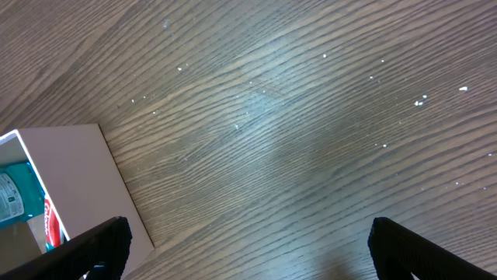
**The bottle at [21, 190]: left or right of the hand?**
Left.

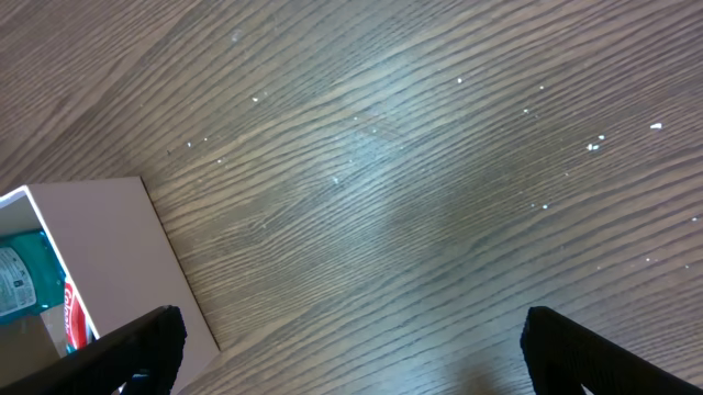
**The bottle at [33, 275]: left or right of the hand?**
Left.

